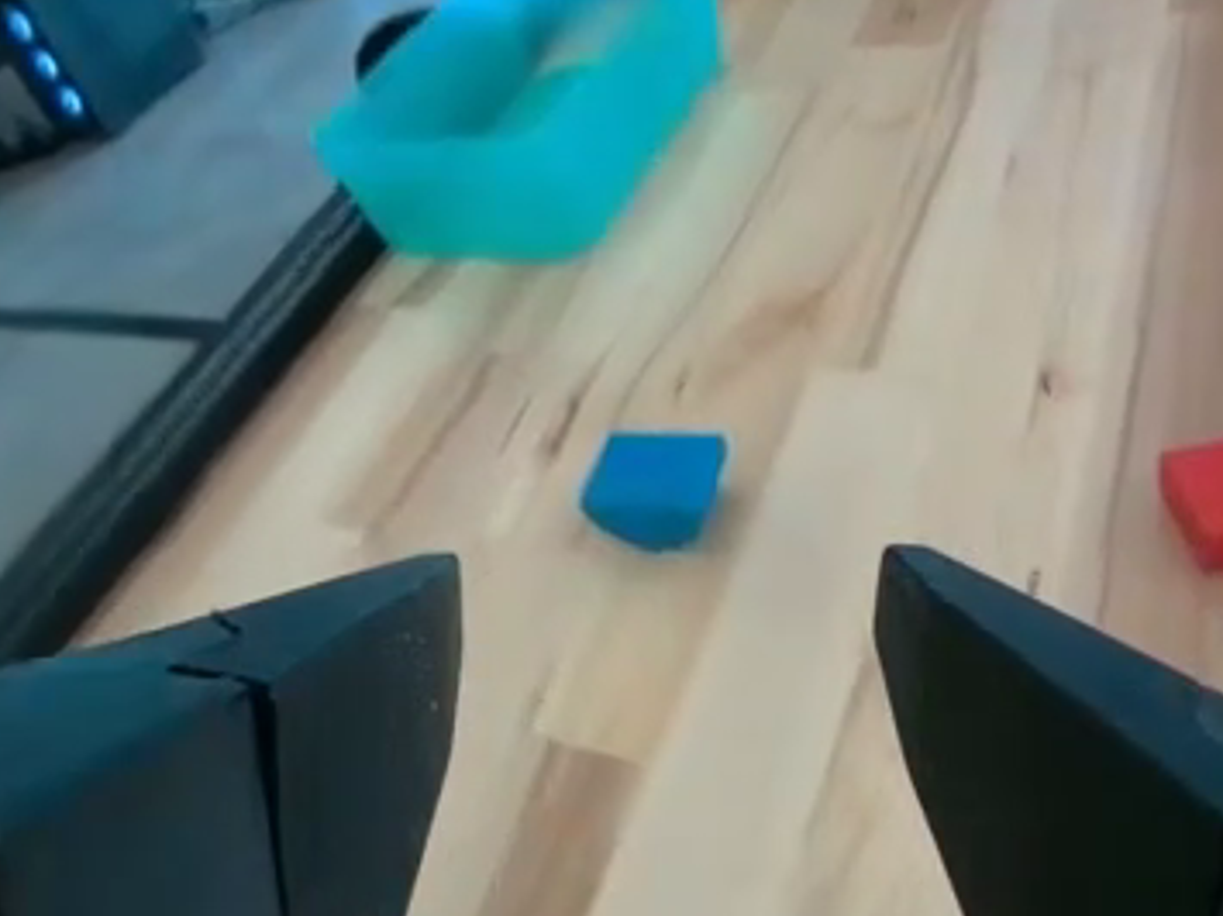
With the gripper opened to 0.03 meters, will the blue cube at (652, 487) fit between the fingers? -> no
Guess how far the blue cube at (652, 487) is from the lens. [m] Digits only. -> 0.332
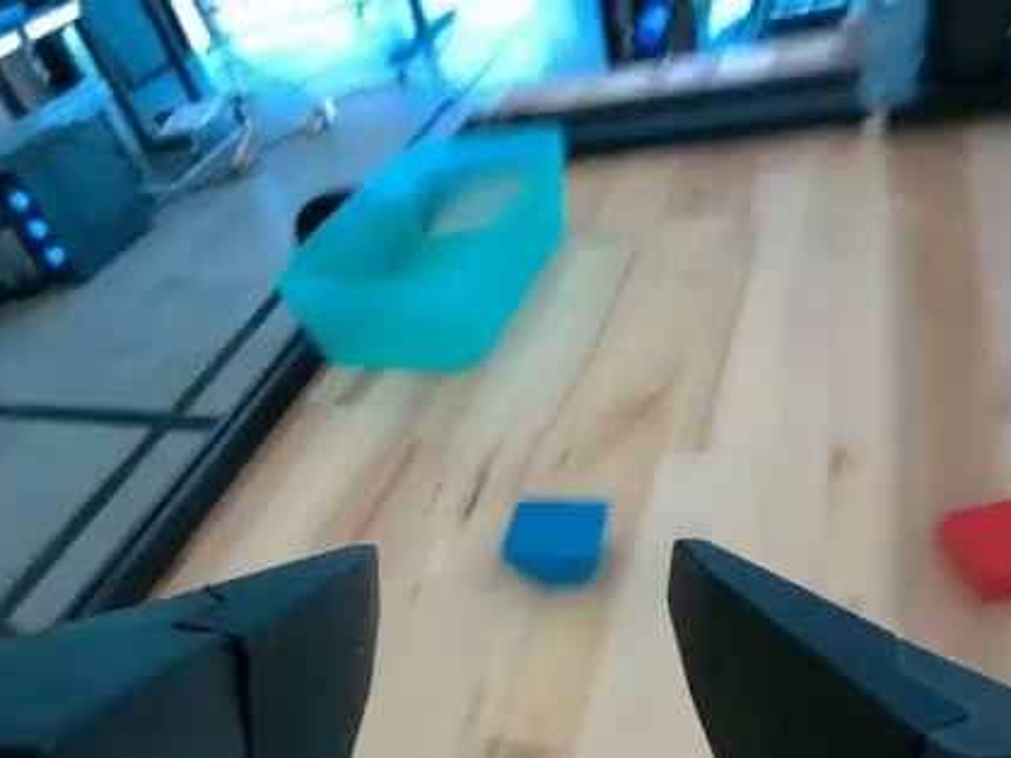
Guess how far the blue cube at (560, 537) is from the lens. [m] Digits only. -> 0.310
